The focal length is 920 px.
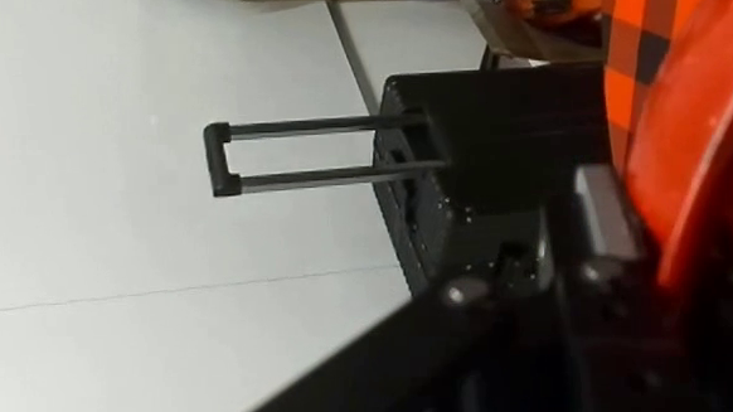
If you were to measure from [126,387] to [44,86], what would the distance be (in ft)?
3.278

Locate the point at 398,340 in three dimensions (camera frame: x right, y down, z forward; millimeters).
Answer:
(4, 16, 112)

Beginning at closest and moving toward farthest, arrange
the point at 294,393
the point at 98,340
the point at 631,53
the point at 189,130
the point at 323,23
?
the point at 294,393, the point at 631,53, the point at 98,340, the point at 189,130, the point at 323,23

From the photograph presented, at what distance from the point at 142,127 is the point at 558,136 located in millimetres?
1038

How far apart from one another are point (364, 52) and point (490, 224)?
3.854 feet

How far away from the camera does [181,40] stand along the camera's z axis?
8.698 feet

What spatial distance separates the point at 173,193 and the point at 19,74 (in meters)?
0.607

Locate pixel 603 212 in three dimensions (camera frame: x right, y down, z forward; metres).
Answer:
(0.038, 0.001, 0.147)

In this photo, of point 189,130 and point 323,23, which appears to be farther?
point 323,23

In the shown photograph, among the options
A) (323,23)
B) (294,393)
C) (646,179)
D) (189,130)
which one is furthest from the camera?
(323,23)

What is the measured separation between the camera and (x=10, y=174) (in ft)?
6.943

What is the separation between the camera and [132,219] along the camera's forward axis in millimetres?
2050

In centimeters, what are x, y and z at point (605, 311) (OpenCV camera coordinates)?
(3.0, 1.3, 11.6)

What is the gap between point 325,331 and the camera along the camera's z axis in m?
1.868

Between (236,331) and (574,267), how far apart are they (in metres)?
1.747

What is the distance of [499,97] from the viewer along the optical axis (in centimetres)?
194.6

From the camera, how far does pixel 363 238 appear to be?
82.53 inches

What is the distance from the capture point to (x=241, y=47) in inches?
105.14

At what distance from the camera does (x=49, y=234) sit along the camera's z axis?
1.983 meters

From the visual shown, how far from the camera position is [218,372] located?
1759 millimetres

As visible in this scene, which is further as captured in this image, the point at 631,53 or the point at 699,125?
the point at 631,53

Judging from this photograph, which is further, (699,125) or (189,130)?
(189,130)

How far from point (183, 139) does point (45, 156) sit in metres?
0.310
